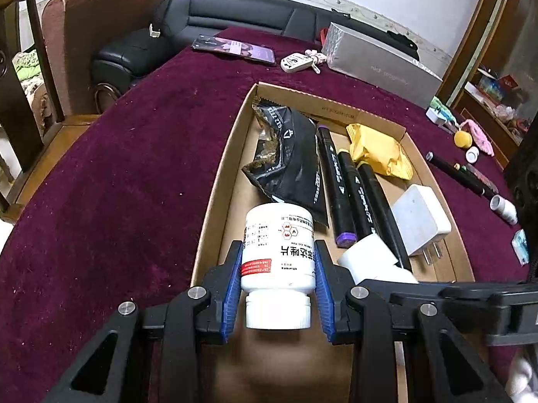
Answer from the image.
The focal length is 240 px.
Input: Using clock directions with 12 straight ahead, is the dark red cloth at (x=108, y=233) nearer 3 o'clock or 9 o'clock for someone behind the camera facing the same way?
Output: 9 o'clock
Input: Would a small pan to the left move the dark red cloth at (x=108, y=233) closer to the edge of the picture?
Output: no
